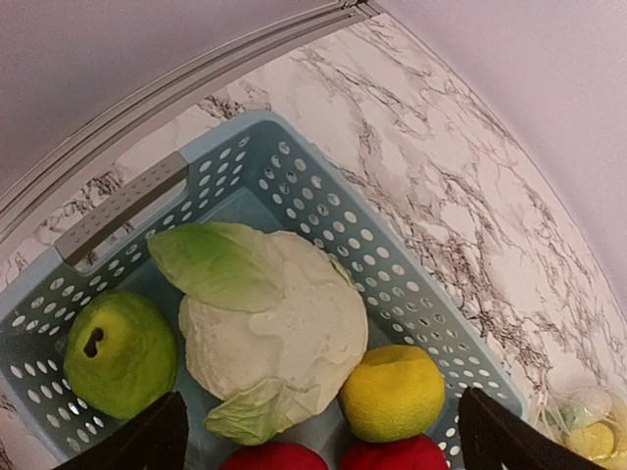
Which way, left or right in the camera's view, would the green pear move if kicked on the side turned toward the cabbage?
left

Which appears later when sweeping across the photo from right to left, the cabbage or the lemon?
the cabbage

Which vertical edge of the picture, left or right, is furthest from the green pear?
right

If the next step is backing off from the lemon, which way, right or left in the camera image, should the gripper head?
left

